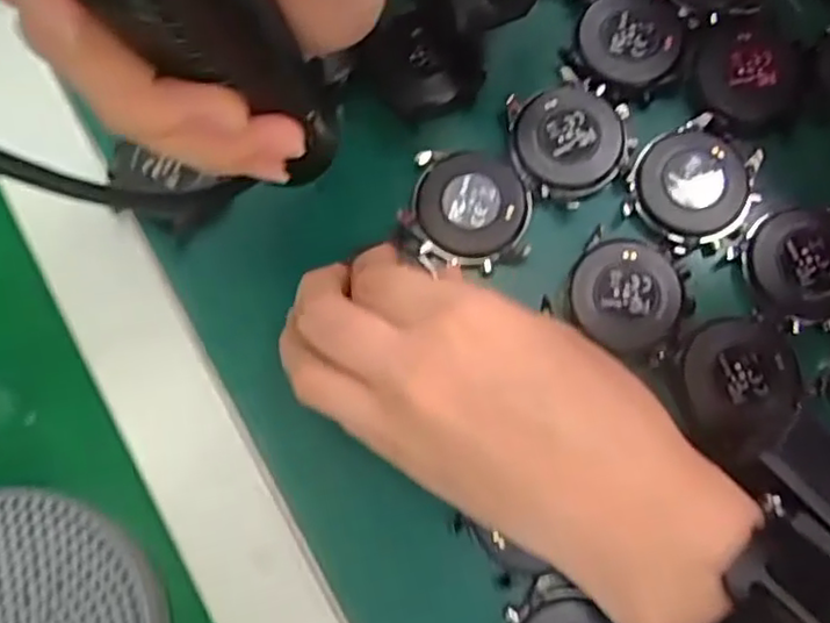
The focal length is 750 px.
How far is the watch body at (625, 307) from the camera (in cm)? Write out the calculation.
Edge pixels: (627, 238), (627, 361)
Physical size ~ 4.7 cm
Apparent size = 361 - 238 = 123 px
Distance from the camera = focal length * physical size / apparent size = 750 * 4.7 / 123 = 28.7 cm
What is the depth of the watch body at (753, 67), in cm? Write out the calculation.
Edge pixels: (748, 16), (747, 133)
Physical size ~ 4.7 cm
Apparent size = sqrt((748 - 747)**2 + (133 - 16)**2) = 117 px
Distance from the camera = focal length * physical size / apparent size = 750 * 4.7 / 117 = 30.1 cm
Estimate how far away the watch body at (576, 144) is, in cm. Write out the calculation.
Edge pixels: (568, 83), (569, 205)
Physical size ~ 4.9 cm
Apparent size = sqrt((569 - 568)**2 + (205 - 83)**2) = 122 px
Distance from the camera = focal length * physical size / apparent size = 750 * 4.9 / 122 = 30.1 cm
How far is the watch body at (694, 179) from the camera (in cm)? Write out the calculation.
Edge pixels: (635, 160), (746, 215)
Physical size ~ 4.8 cm
Apparent size = sqrt((746 - 635)**2 + (215 - 160)**2) = 124 px
Distance from the camera = focal length * physical size / apparent size = 750 * 4.8 / 124 = 29.0 cm
